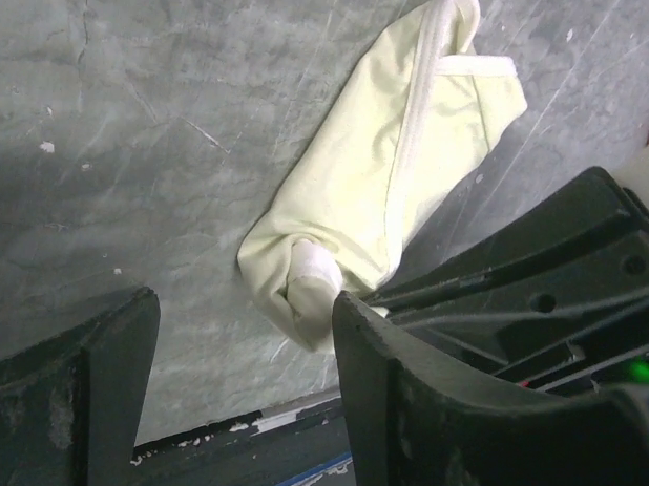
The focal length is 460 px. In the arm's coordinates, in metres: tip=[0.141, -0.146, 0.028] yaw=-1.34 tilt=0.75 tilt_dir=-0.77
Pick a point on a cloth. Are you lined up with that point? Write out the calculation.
Cloth: pixel (431, 100)
Where the gripper would land if lowered vertically: (205, 267)
Gap right in the picture ~ 0.098 m
Gap up in the picture ~ 0.051 m
Picture right, in the arm's axes = (cos(yaw), sin(yaw)) = (cos(-1.34), sin(-1.34)) = (0.229, -0.973)
Picture up, in the arm's axes = (-sin(yaw), cos(yaw)) = (0.973, 0.229)
Move = gap right * picture right + gap up * picture up = 0.098 * (0.229, -0.973) + 0.051 * (0.973, 0.229) = (0.072, -0.084) m
Target = tip + move = (0.141, -0.146) + (0.072, -0.084) = (0.213, -0.230) m
Distance to move = sqrt(0.072**2 + (-0.084)**2) = 0.111 m
Lined up (within 0.02 m)? 0.111 >= 0.02, so no
